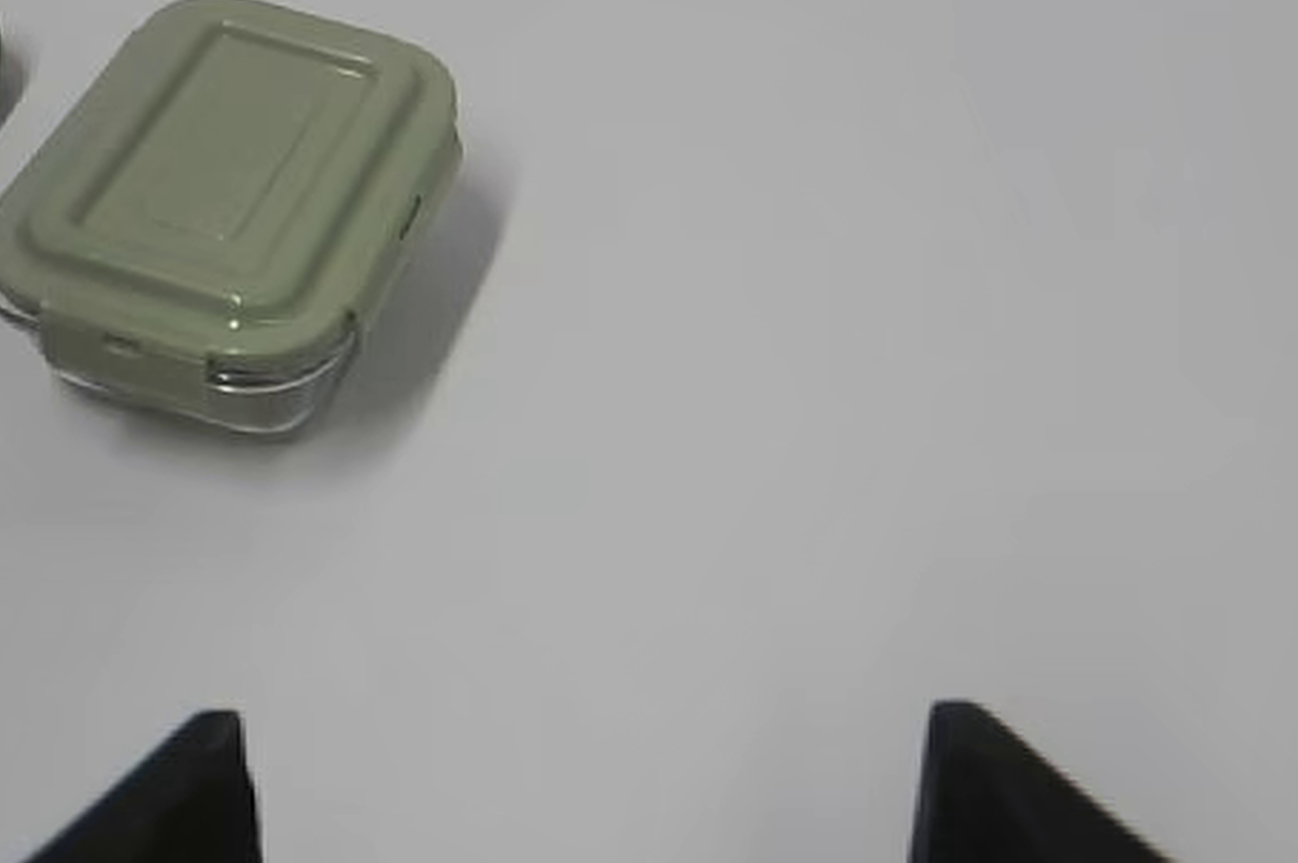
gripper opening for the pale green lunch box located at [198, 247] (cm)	11
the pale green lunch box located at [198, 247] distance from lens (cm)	38
